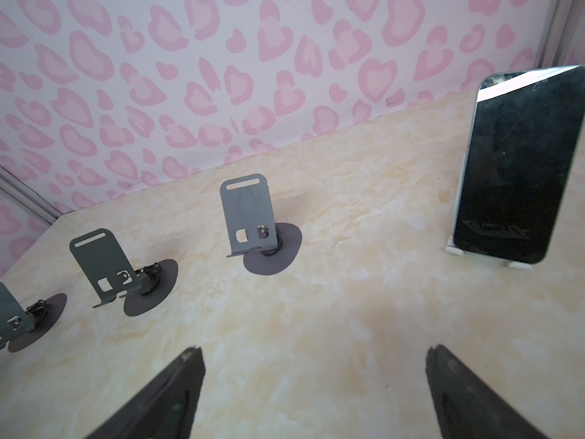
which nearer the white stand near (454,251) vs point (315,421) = Point (315,421)
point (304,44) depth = 44 cm
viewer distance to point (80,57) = 49 cm
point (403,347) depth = 21 cm
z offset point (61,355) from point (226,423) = 13 cm
